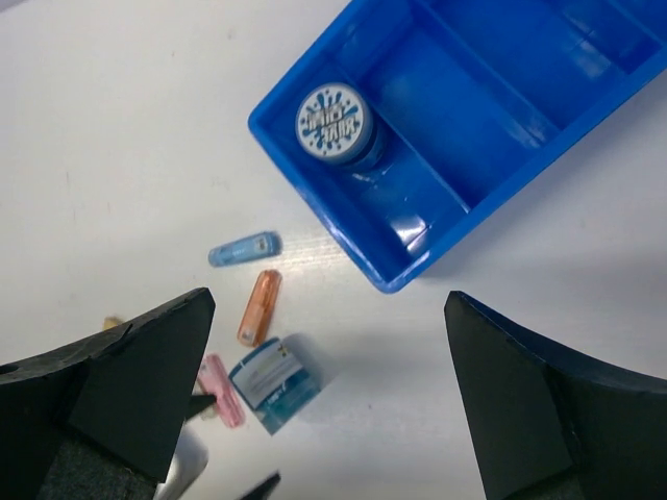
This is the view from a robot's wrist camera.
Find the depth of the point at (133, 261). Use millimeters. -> 507
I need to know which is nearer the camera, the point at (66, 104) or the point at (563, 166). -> point at (563, 166)
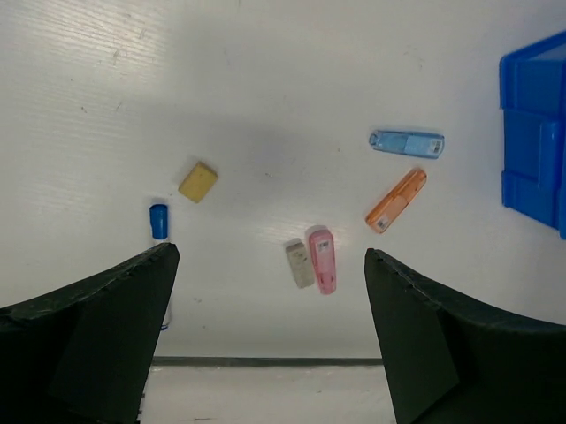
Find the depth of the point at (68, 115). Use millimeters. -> 278
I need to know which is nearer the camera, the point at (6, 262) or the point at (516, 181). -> point at (6, 262)
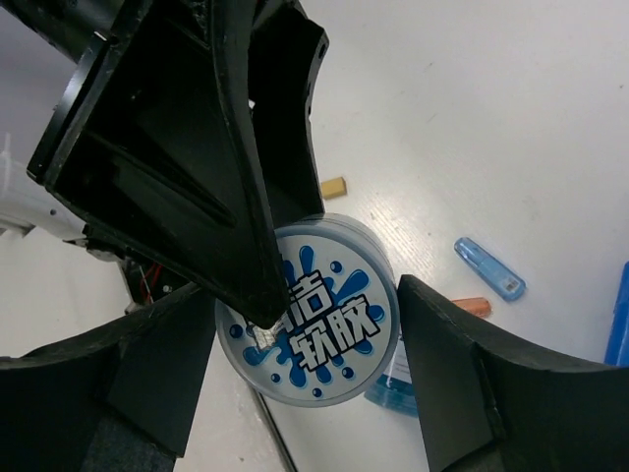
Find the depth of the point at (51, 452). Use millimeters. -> 63
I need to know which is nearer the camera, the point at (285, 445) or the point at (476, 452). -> point at (476, 452)
